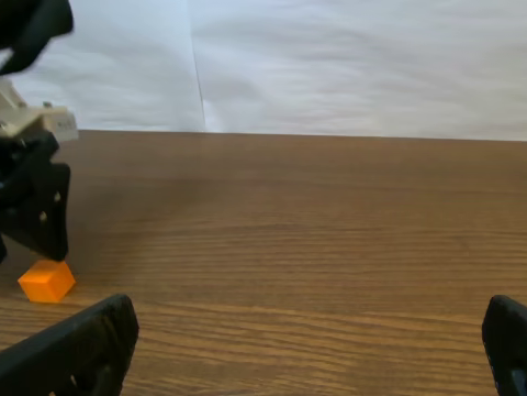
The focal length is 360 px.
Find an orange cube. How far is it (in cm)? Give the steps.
Location: (48, 281)
Edges: (33, 265), (63, 297)
Apparent size = √((63 - 33)² + (297 - 265)²) = 44 px
Actual size ≈ 3.8 cm
Depth = focal length · actual size / apparent size = 360 · 3.8 / 44 = 31.1 cm
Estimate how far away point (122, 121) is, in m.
0.64
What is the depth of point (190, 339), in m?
0.29
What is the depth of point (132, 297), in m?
0.32
